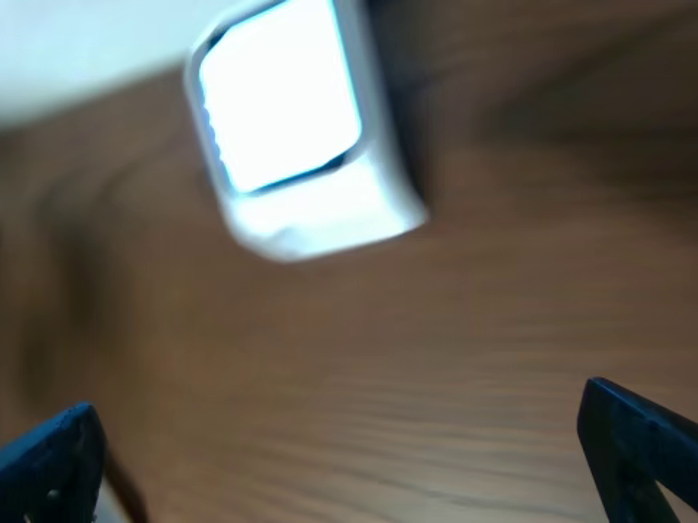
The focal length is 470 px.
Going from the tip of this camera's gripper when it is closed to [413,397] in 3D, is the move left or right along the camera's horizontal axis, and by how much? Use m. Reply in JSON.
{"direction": "right", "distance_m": 0.039}

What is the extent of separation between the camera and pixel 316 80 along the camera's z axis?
0.217m

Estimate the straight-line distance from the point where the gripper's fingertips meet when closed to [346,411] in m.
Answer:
0.184

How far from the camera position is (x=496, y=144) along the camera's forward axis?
0.257 metres

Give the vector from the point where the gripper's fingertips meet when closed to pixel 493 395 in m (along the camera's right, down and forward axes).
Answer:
(0.077, 0.033, 0.146)

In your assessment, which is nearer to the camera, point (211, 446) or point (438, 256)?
point (438, 256)

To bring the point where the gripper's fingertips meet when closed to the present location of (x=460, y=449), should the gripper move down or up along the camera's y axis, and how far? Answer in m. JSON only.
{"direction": "down", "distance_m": 0.062}

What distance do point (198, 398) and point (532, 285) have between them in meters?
0.224

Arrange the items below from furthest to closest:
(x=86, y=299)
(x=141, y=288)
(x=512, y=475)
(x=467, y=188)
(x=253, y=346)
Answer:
(x=86, y=299) → (x=141, y=288) → (x=253, y=346) → (x=467, y=188) → (x=512, y=475)

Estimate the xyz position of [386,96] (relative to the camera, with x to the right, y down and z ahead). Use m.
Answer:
(0.022, -0.101, 0.288)

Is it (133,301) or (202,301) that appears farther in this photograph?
(133,301)

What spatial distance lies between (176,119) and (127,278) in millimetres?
129

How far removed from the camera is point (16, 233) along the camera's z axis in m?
0.429

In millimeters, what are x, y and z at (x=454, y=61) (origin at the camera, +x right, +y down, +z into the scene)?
(60, -115, 273)

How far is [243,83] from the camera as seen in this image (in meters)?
0.229

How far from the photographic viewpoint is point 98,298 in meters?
0.371

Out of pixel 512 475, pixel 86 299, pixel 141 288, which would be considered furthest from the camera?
pixel 86 299

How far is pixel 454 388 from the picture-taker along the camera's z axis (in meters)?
0.249

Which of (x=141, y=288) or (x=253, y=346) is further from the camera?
(x=141, y=288)

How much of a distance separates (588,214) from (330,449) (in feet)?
0.613

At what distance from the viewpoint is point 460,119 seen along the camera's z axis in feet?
0.877

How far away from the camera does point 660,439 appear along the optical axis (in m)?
0.074

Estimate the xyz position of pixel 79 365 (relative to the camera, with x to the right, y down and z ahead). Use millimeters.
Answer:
(-218, 84, 369)

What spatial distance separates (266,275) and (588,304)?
0.606 ft

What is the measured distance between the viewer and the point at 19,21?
30.8 centimetres

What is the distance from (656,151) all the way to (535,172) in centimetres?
5.3

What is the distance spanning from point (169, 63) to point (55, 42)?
0.079 meters
